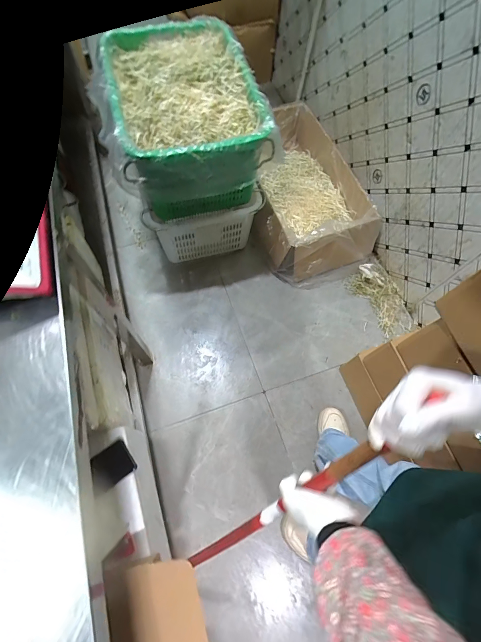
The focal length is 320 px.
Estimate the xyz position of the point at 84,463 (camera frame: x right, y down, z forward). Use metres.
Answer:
(-0.184, 0.168, 0.375)

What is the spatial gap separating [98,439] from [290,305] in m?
0.872

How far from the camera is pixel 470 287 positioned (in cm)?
58.8

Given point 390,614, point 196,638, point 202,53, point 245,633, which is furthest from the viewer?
point 202,53

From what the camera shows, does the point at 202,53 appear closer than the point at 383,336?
Yes

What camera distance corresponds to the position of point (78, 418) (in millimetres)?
379

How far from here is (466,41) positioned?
919 millimetres

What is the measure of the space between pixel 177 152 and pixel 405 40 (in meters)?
0.811

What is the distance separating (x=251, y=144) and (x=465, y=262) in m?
0.804

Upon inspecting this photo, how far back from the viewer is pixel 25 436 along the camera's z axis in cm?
36.0

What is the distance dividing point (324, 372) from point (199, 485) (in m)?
0.606

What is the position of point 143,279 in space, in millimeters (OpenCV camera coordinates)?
(-407, -175, 1335)

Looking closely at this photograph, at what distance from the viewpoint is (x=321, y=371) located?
1245 millimetres

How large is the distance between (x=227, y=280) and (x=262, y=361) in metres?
0.393

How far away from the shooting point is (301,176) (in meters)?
1.537

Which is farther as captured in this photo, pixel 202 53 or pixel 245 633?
pixel 202 53

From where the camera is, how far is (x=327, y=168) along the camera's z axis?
150.6 cm

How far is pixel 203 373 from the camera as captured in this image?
1.216 m

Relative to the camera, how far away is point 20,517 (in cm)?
33.4

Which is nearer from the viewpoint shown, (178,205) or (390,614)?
(390,614)

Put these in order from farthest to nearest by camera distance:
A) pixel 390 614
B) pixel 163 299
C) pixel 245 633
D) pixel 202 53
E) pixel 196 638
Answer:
pixel 163 299 → pixel 202 53 → pixel 245 633 → pixel 196 638 → pixel 390 614

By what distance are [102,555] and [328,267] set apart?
3.943 ft

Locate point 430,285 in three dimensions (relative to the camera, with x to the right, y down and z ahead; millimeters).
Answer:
(741, -139, 1238)
